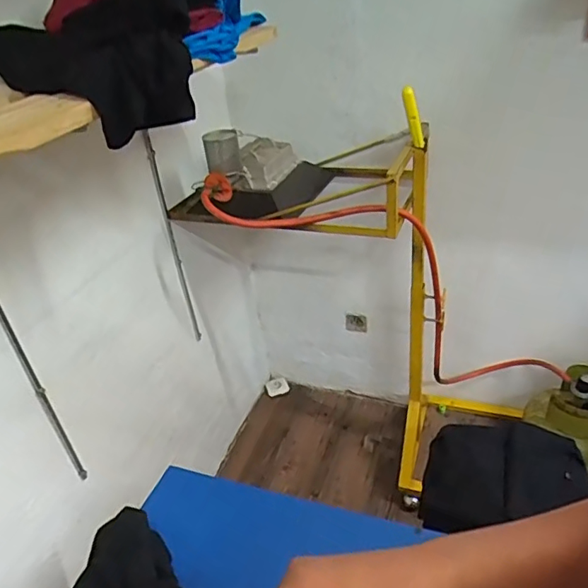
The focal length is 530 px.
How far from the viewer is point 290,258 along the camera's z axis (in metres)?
1.75

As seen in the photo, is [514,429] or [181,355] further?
[181,355]

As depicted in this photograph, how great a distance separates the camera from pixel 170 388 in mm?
1490

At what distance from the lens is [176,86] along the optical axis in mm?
698

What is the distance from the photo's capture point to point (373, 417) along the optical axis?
192.2cm

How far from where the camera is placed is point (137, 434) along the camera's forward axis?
1.37 m

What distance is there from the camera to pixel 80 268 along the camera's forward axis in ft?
3.76

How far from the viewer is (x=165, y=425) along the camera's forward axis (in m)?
1.47

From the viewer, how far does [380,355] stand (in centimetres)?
189.5

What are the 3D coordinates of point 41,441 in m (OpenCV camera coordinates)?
(-0.506, 0.295, 1.108)

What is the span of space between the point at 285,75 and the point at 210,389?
95.6 cm

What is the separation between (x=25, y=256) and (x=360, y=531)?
0.76 metres

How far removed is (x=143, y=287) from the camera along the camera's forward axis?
134.1 cm

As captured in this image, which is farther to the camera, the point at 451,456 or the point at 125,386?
the point at 125,386

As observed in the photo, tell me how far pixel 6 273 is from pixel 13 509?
18.48 inches

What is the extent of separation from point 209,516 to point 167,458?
646 millimetres

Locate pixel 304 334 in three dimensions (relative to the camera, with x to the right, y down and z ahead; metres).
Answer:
(0.041, 0.148, 1.952)

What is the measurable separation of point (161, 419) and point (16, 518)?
0.42 meters

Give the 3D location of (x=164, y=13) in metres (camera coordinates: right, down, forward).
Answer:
(-0.183, -0.397, 0.755)

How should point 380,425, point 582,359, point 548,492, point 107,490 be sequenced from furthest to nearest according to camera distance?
1. point 380,425
2. point 582,359
3. point 107,490
4. point 548,492

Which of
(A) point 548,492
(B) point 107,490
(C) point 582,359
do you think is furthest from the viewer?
(C) point 582,359

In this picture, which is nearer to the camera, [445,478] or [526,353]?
[445,478]

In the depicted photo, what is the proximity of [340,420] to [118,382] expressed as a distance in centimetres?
90.5
